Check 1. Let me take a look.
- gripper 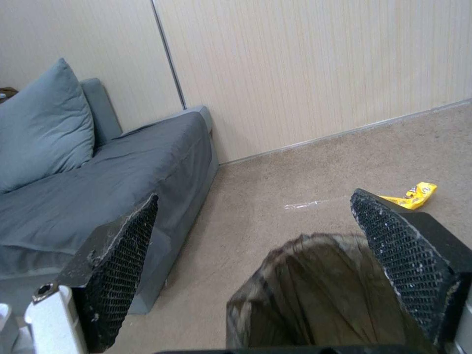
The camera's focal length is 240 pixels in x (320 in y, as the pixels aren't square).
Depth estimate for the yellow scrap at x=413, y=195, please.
roughly 27.9 inches

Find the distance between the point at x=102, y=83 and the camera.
roughly 50.6 inches

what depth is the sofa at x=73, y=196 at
roughly 31.4 inches

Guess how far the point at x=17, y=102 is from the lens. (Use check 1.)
roughly 46.6 inches

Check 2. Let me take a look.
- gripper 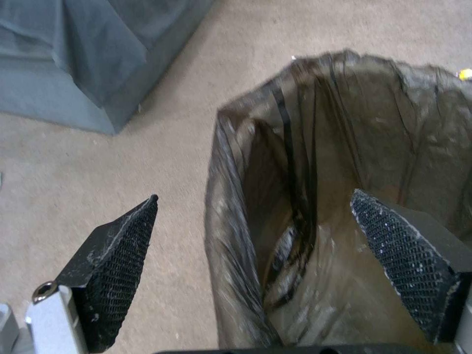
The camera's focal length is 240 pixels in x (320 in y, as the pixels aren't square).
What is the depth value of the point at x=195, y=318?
roughly 14.4 inches

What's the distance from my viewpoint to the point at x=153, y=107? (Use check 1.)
roughly 51.3 inches

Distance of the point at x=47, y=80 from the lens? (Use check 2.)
roughly 23.6 inches

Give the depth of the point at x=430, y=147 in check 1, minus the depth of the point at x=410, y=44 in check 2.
6.8 inches

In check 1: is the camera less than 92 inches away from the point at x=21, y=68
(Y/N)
Y

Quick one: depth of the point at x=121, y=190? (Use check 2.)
roughly 20.3 inches

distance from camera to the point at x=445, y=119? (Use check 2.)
roughly 7.9 inches

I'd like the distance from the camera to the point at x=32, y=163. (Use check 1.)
roughly 45.1 inches

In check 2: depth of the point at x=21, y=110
roughly 28.0 inches

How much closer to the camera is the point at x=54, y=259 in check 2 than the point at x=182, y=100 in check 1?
31.9 inches

